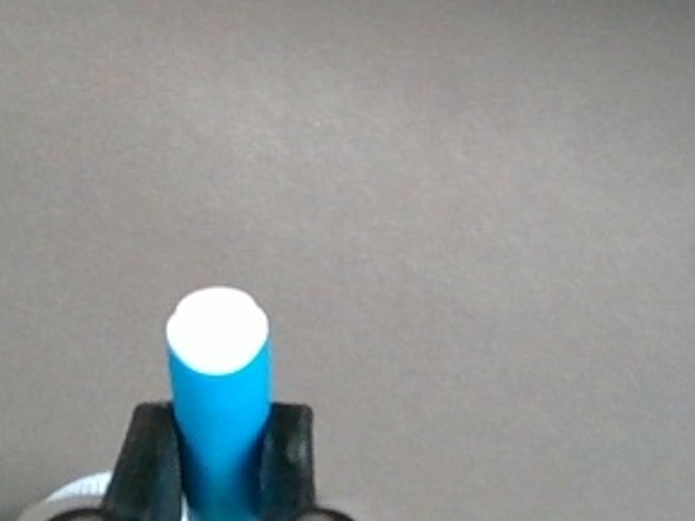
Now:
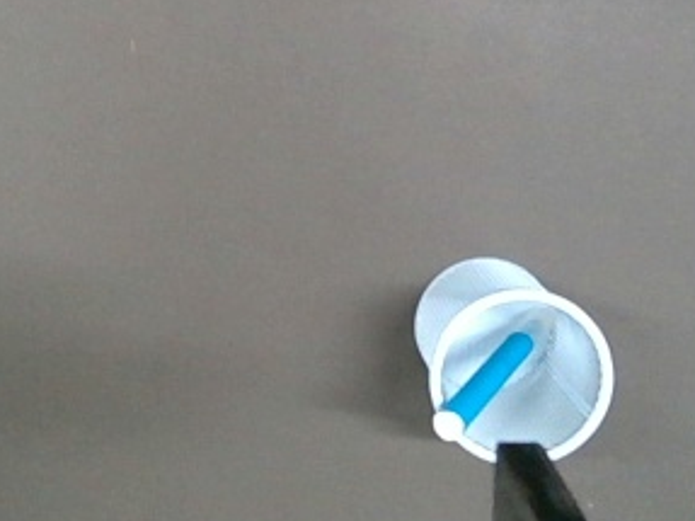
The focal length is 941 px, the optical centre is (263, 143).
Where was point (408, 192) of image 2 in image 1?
[22, 355]
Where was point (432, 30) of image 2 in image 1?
[92, 107]
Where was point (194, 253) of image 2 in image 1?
out of view
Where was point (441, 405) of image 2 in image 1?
out of view
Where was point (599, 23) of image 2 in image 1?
[338, 128]
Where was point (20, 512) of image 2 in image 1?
out of view
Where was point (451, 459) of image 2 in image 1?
out of view
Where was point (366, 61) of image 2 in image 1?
out of view
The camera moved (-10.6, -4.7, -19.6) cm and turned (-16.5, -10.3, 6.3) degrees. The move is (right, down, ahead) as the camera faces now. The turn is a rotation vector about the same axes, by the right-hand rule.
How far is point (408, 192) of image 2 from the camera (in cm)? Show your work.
Same point in image 1: (22, 355)
Lens distortion: small
Without the rotation = (22, 355) rotated by (16.5, 10.3, -6.3) degrees = (209, 93)
Disparity in x = 209 - 408 = -199 px
Pixels from centre = 209 - 263 = -54 px
Depth = (focal length * move right - pixels from centre * move ahead) / disparity = (941 * (-10.6) - (-54) * (-19.6)) / (-199) = (-9974.6 - 1058.4) / (-199) = -11033 / (-199) = 55.4 cm
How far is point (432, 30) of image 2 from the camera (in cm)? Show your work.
Same point in image 1: (92, 107)
Lens distortion: small
Without the rotation = (92, 107) rotated by (16.5, 10.3, -6.3) degrees = (241, -162)
Disparity in y = -162 - 30 = -192 px
Pixels from centre = -162 - 143 = -305 px
Depth = (focal length * move down - pixels from centre * move ahead) / disparity = (941 * (-4.7) - (-305) * (-19.6)) / (-192) = (-4422.7 - 5978) / (-192) = -10400.7 / (-192) = 54.2 cm
